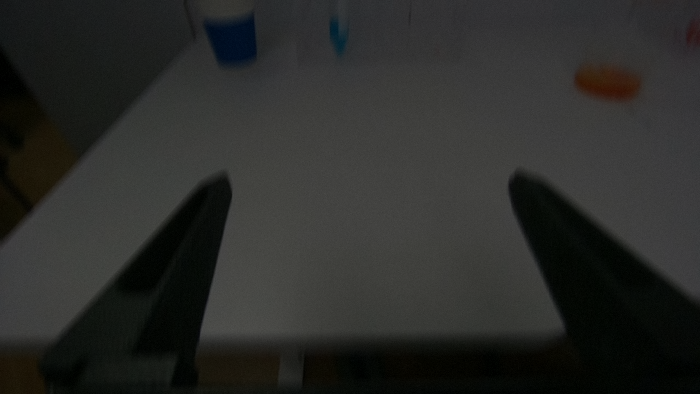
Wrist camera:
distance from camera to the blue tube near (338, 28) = 50.8 cm.
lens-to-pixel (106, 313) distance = 7.0 cm.
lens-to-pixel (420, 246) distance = 26.4 cm.
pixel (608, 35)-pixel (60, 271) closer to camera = Pixel (60, 271).
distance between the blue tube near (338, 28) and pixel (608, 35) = 33.7 cm.
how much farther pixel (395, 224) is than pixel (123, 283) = 20.4 cm.
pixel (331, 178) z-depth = 32.5 cm.
